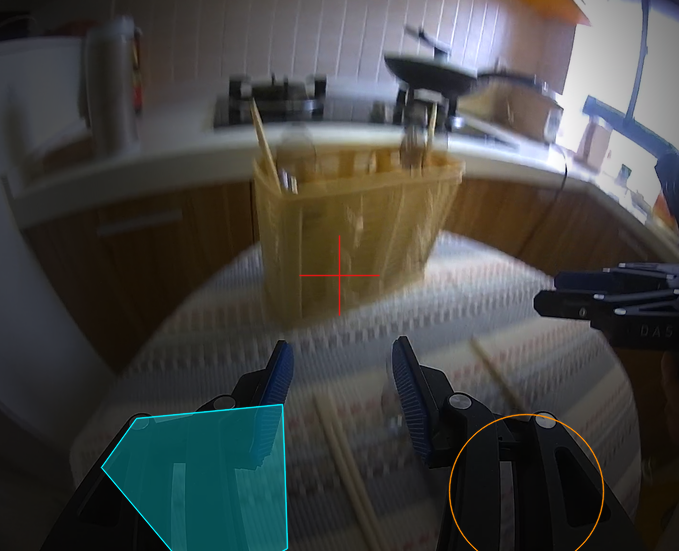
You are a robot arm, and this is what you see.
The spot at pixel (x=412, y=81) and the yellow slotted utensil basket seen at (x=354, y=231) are 65.4 cm apart.
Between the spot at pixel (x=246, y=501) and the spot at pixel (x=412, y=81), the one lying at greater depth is the spot at pixel (x=412, y=81).
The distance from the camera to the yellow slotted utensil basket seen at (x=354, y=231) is 22.2 cm.
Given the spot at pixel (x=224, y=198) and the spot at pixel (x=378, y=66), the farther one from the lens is the spot at pixel (x=378, y=66).
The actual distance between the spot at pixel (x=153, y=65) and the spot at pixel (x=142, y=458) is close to 97.8 cm.
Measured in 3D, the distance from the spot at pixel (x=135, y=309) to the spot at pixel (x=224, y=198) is 27.7 cm.
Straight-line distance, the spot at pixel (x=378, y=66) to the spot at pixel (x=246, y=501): 113.6 cm.
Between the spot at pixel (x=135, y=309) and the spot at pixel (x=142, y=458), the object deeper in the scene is the spot at pixel (x=135, y=309).
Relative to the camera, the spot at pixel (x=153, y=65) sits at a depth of 56.8 cm.
